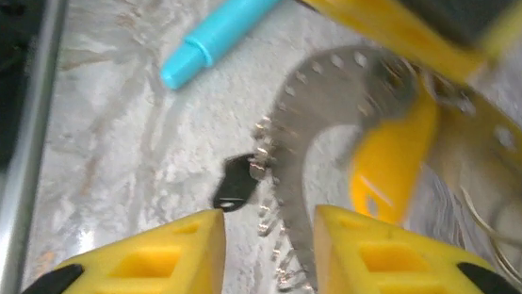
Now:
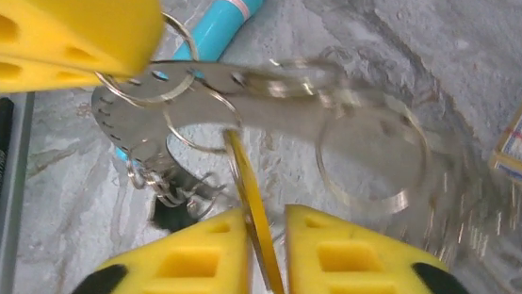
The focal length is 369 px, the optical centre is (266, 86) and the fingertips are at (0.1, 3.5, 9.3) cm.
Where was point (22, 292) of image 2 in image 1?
[50, 175]
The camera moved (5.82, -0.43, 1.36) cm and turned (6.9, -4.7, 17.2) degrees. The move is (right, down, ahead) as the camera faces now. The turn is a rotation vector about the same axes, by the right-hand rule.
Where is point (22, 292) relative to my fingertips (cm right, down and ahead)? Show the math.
In image 1: (50, 175)
Lens distortion: small
Without the rotation = (50, 175) rotated by (-6.9, 4.7, -17.2) degrees = (122, 275)
Shift in x = 122 - 22 = 100 px
Pixels from centre = 122 - 266 = -144 px
Depth = (focal length * move right - pixels from centre * move ahead) / shift = (369 * 5.82 - (-144) * 1.36) / 100 = (2147.58 - (-195.84)) / 100 = 2343.42 / 100 = 23.4 cm
Right of the camera ~ -15.6 cm
Down from the camera ~ 13.2 cm
From the fingertips = (right, down, depth) - fingertips = (-15.6, 13.2, 23.4) - (0.1, 3.5, 9.3) = (-15.7, 9.7, 14.1) cm
Between the fingers? no
